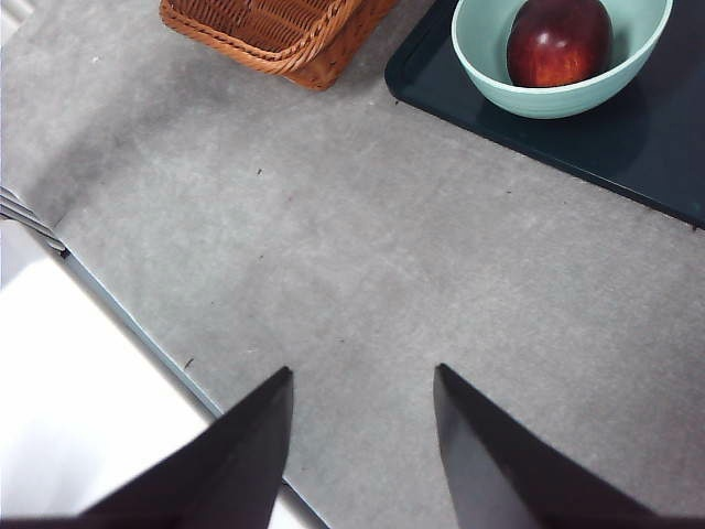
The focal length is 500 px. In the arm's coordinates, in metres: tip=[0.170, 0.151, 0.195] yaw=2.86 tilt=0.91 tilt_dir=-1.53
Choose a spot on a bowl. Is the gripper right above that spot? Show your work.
Bowl: at (551, 98)
Where the gripper would land: (483, 457)
Gap right in the picture ~ 0.065 m
Gap up in the picture ~ 0.176 m
Picture right, in the arm's axes = (cos(yaw), sin(yaw)) = (cos(2.86), sin(2.86)) = (-0.961, 0.278)
Picture up, in the arm's axes = (-sin(yaw), cos(yaw)) = (-0.278, -0.961)
Move = gap right * picture right + gap up * picture up = 0.065 * (-0.961, 0.278) + 0.176 * (-0.278, -0.961) = (-0.111, -0.151) m
Goal = tip + move = (0.170, 0.151) + (-0.111, -0.151) = (0.059, 0.000) m
Length of the move = sqrt((-0.111)**2 + (-0.151)**2) = 0.187 m
Lined up (within 0.02 m)? 0.187 >= 0.02, so no
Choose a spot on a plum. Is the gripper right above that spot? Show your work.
Plum: at (557, 41)
Where the gripper would land: (483, 457)
Gap right in the picture ~ 0.074 m
Gap up in the picture ~ 0.212 m
Picture right, in the arm's axes = (cos(yaw), sin(yaw)) = (cos(2.86), sin(2.86)) = (-0.961, 0.278)
Picture up, in the arm's axes = (-sin(yaw), cos(yaw)) = (-0.278, -0.961)
Move = gap right * picture right + gap up * picture up = 0.074 * (-0.961, 0.278) + 0.212 * (-0.278, -0.961) = (-0.130, -0.183) m
Goal = tip + move = (0.170, 0.151) + (-0.130, -0.183) = (0.040, -0.032) m
Length of the move = sqrt((-0.130)**2 + (-0.183)**2) = 0.224 m
Lined up (within 0.02 m)? 0.224 >= 0.02, so no
